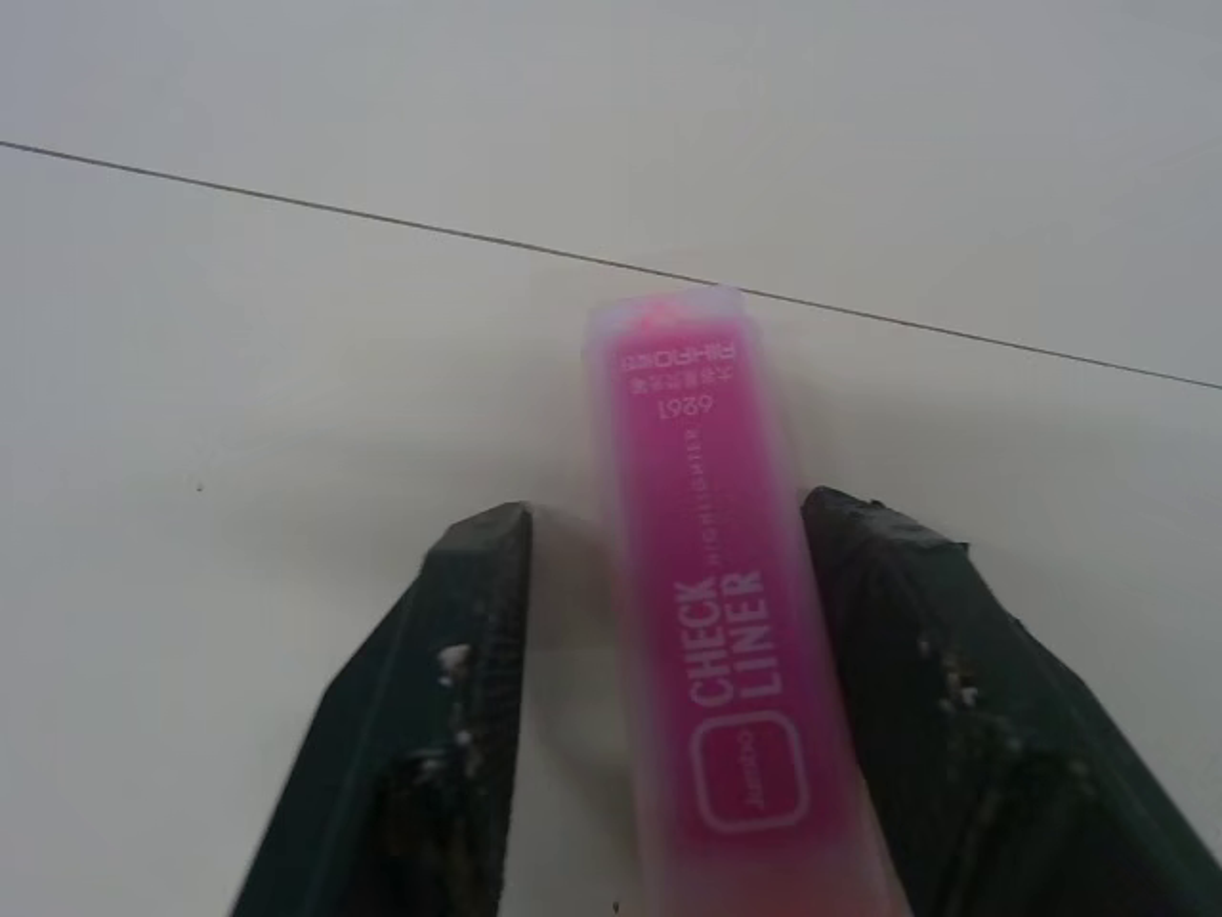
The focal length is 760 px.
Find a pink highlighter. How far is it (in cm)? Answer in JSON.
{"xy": [753, 810], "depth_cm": 7.7}
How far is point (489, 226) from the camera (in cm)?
12.1
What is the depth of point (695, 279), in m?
0.115
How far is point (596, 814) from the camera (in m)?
0.085
